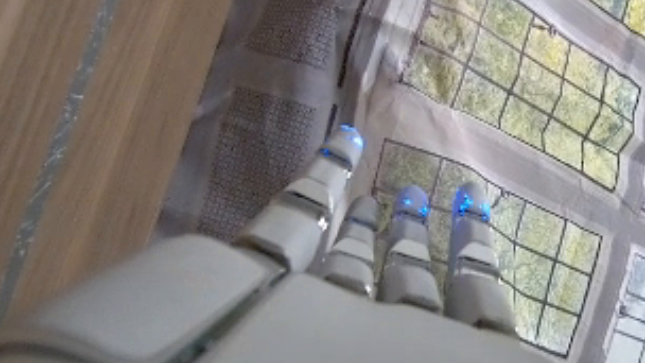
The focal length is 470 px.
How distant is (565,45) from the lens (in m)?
0.581

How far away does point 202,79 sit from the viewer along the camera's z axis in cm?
58.9

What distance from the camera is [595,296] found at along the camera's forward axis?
0.576 m

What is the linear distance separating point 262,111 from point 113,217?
7.30 inches

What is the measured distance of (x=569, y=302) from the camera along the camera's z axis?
1.870ft

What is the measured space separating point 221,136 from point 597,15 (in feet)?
1.691

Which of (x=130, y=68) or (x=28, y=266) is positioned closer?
(x=28, y=266)

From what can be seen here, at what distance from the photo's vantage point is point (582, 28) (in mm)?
586

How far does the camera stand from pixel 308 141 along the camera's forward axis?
57.2cm

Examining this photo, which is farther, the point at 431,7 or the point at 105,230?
the point at 431,7

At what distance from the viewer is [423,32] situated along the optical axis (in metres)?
0.557

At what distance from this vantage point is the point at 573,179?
57.3 centimetres

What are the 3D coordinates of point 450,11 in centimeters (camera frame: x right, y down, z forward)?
(15.6, -19.2, 55.8)

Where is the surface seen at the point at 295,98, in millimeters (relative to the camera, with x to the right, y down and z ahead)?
(-23, -87, 573)

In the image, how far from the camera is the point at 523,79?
1.856 feet

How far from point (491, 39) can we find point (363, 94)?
17.3cm

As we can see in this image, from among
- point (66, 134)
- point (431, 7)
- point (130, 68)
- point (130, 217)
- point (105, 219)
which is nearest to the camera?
point (66, 134)

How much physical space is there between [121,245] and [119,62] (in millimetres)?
184

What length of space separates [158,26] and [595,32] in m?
0.529

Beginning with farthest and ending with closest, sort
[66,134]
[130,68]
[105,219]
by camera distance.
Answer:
[105,219]
[130,68]
[66,134]

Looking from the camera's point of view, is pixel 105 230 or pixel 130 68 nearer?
pixel 130 68

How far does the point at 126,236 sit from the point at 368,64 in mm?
290

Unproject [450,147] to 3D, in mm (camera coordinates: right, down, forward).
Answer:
(151, -38, 537)
